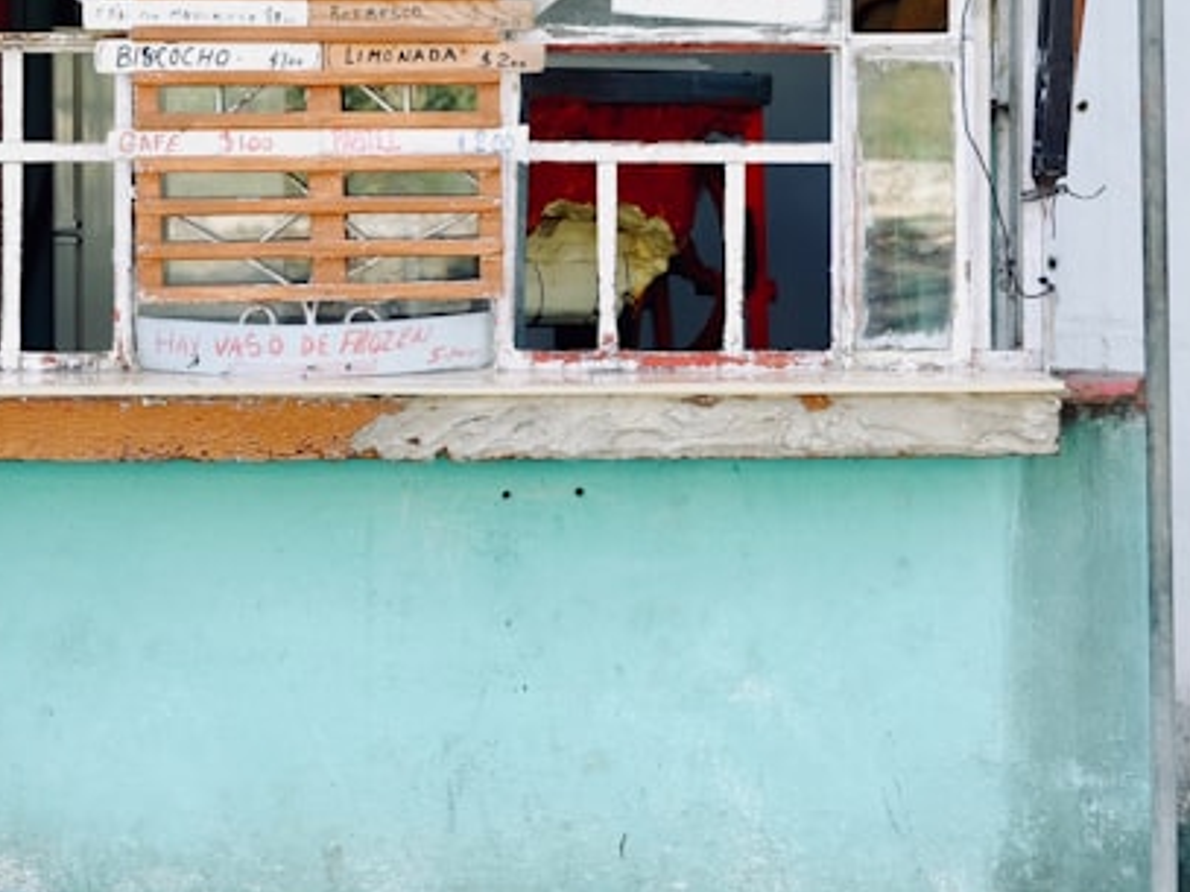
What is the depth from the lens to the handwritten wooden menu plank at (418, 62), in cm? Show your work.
Opposite edges: (321, 62), (543, 62)
Real size across the line of sight ≈ 38.5 cm
Size in the image = 543 − 321 = 222 px
Focal length ≈ 2700 px
Distance from the camera = focal length × real size / size in the image = 2700 × 38.5 / 222 = 468.2 cm
